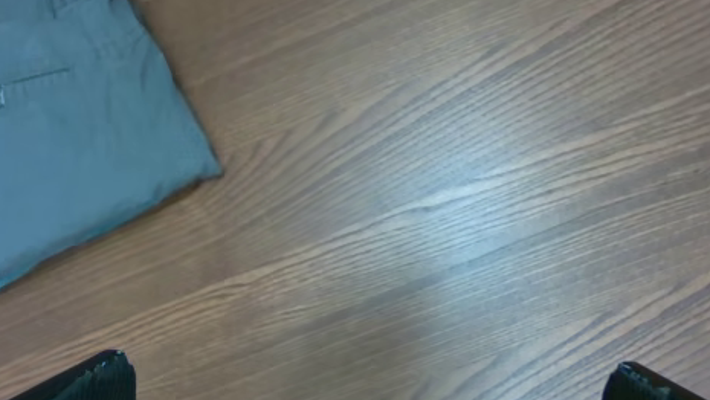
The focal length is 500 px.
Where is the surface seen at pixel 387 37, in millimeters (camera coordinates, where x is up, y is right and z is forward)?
(173, 34, 528)

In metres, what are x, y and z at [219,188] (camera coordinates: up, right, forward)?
(0.012, -0.141, 0.522)

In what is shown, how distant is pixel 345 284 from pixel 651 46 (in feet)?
1.278

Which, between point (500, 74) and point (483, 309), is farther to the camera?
point (500, 74)

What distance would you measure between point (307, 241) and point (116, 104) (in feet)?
0.736

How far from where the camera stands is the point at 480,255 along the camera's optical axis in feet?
1.560

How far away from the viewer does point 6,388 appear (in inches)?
20.30

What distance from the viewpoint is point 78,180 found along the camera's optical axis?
1.532 feet

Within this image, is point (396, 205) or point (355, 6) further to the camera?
point (355, 6)

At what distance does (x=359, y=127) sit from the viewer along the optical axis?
51.4cm

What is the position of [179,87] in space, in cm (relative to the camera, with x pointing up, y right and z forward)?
(12.2, -19.1, 54.8)

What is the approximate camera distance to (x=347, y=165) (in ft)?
1.669

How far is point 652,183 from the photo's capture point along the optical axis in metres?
0.465

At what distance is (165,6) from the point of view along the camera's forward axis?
0.569 metres

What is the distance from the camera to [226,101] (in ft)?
1.768

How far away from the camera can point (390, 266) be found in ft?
1.592

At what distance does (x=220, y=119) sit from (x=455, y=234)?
0.901 ft

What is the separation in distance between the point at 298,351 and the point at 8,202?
0.304 m

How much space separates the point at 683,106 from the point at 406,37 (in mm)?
284

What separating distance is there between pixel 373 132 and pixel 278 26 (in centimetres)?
16.1
